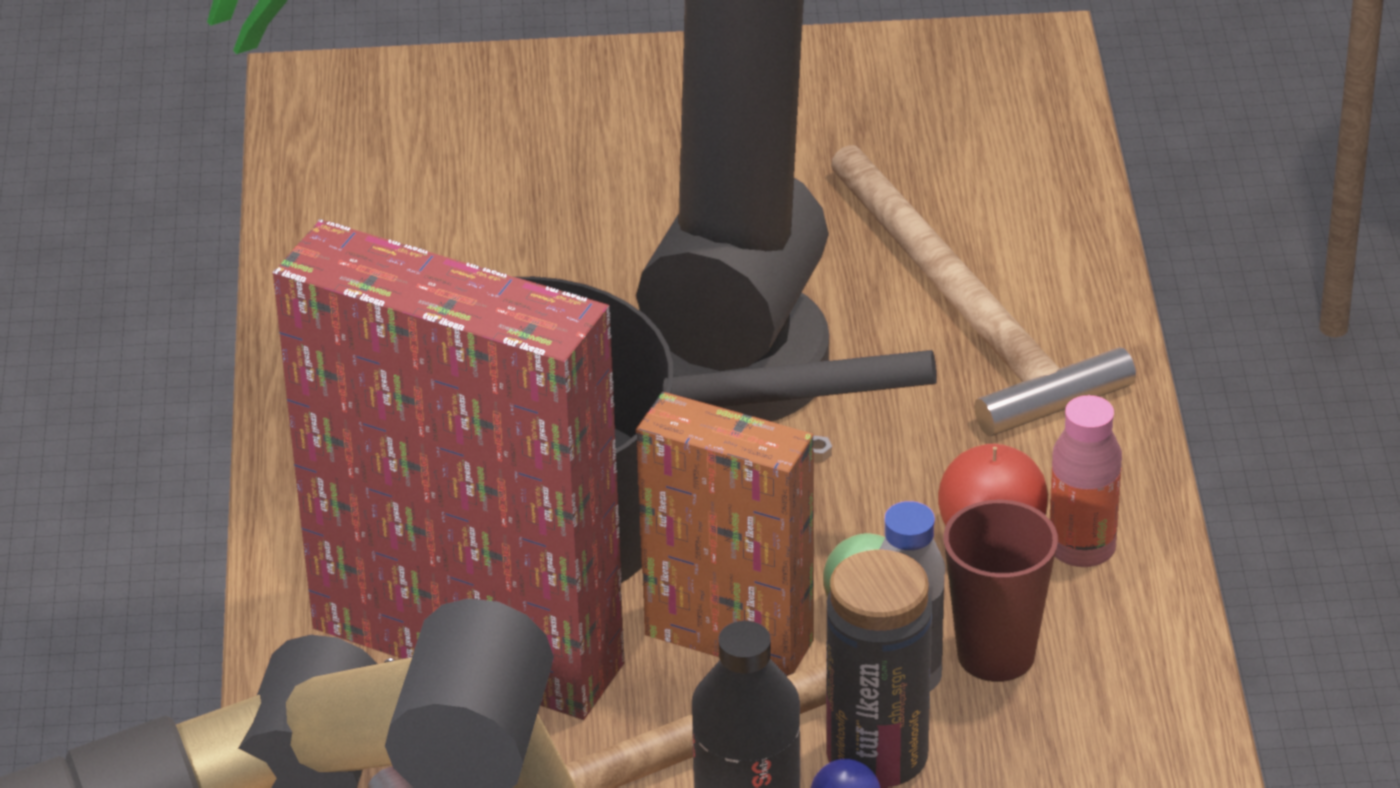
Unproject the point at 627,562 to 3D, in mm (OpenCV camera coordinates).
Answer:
(-46, 108, 2632)

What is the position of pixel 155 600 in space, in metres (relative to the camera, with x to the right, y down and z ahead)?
(-0.494, 0.187, 3.736)

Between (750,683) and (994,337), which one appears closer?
(750,683)

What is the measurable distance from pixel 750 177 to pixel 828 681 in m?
0.362

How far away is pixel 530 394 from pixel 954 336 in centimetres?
51.4

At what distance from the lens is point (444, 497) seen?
2.477 metres

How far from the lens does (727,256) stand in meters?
2.671

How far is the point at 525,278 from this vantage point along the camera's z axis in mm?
2694

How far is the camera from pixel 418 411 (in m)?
2.440

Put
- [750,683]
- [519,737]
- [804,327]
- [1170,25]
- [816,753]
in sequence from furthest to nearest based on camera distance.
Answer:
[1170,25]
[804,327]
[816,753]
[750,683]
[519,737]

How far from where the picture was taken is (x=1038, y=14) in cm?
310.4

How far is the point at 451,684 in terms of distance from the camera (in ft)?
6.592

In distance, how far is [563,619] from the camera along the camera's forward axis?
2.496 metres

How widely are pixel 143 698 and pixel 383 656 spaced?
1.092 metres

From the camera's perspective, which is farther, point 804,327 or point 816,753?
point 804,327

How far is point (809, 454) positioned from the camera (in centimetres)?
248.6

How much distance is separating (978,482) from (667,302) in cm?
24.8
